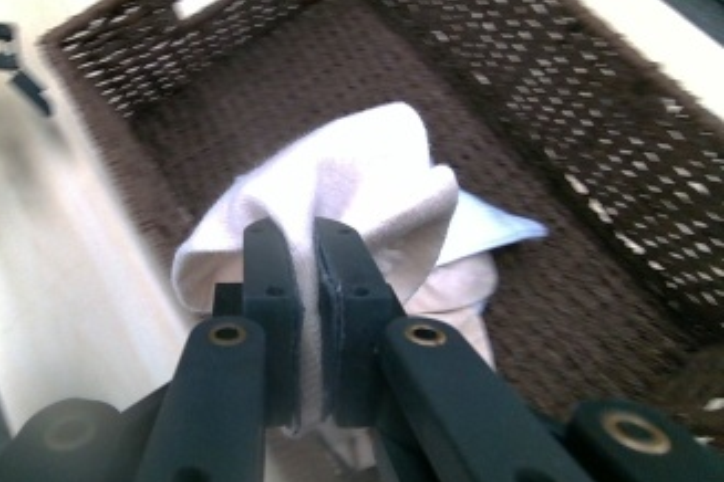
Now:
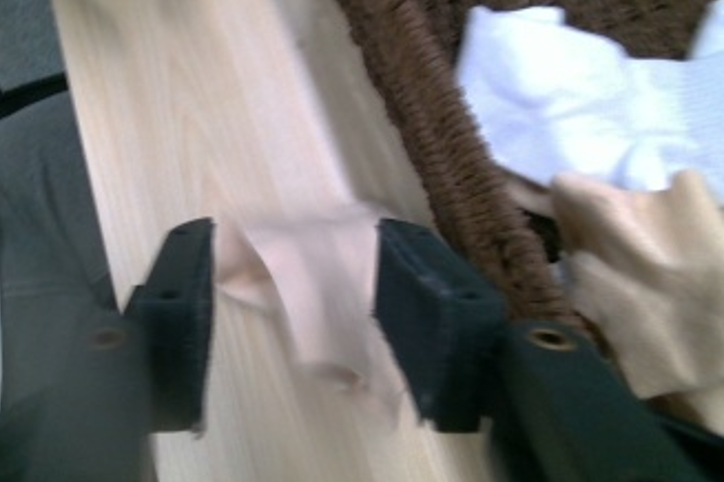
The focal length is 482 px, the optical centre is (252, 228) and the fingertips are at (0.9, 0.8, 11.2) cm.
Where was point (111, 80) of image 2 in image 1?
out of view
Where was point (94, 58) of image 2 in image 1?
out of view
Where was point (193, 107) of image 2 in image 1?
[57, 279]
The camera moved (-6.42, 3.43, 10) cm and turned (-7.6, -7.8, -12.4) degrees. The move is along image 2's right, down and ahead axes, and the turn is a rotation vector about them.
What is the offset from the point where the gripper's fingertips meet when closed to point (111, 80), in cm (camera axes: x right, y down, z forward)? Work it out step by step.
Match in image 1: out of view, so can't triangulate
Depth by eye ≈ 31.2 cm
Right of the camera = (x - centre x) · depth / focal length = (111 - 252) · 31.2 / 482 = -9.1 cm
Down from the camera = (y - centre y) · depth / focal length = (80 - 228) · 31.2 / 482 = -9.6 cm
From the fingertips = (right, down, depth) - fingertips = (-9.1, -9.6, 31.2) - (0.9, 0.8, 11.2) = (-10.0, -10.4, 20.0) cm
Between the fingers? no
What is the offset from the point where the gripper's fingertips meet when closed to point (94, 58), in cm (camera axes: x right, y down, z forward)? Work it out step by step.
Match in image 1: out of view, so can't triangulate
Depth by eye ≈ 31.9 cm
Right of the camera ≈ -10.6 cm
Down from the camera ≈ -11.4 cm
From the fingertips = (right, down, depth) - fingertips = (-10.6, -11.4, 31.9) - (0.9, 0.8, 11.2) = (-11.5, -12.2, 20.7) cm
Between the fingers? no
